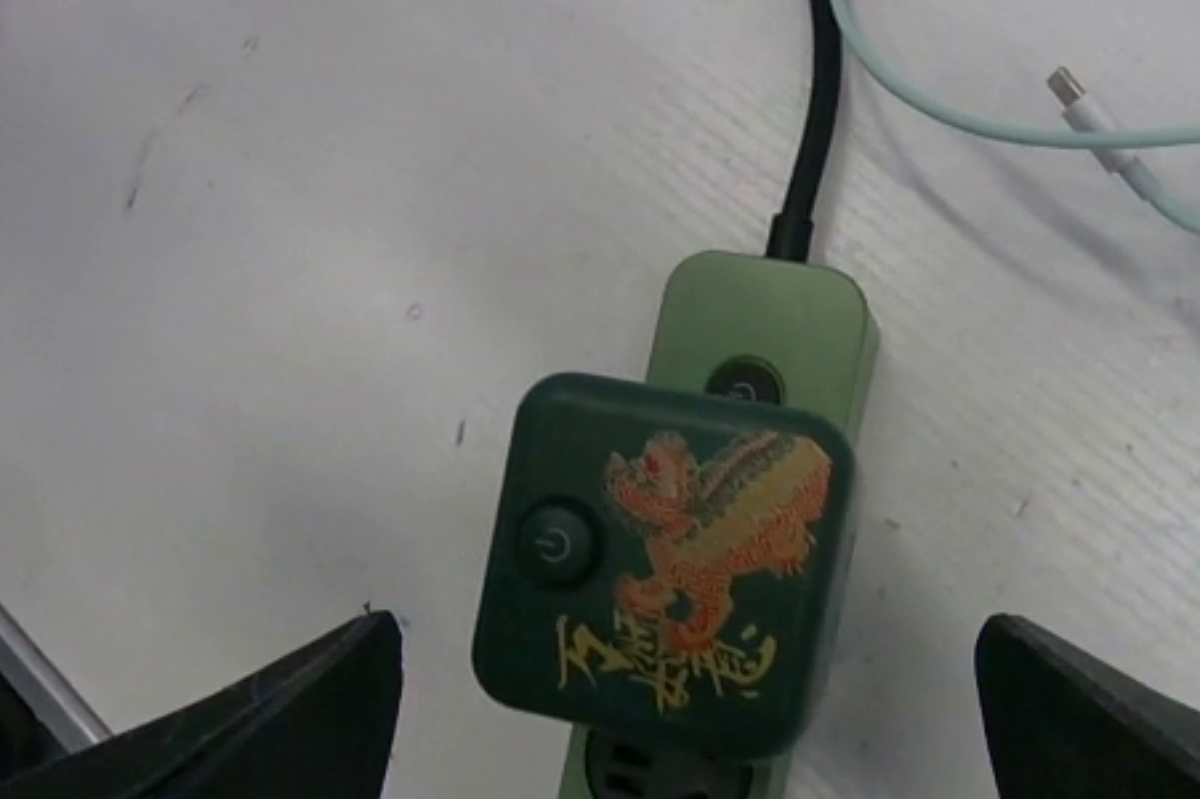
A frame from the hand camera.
Input: Jaw opening for the dark green cube plug located at (x=671, y=539)? Round it.
Output: 6 cm
Input: Depth to the dark green cube plug located at (x=671, y=539), please. Round it.
Output: 16 cm
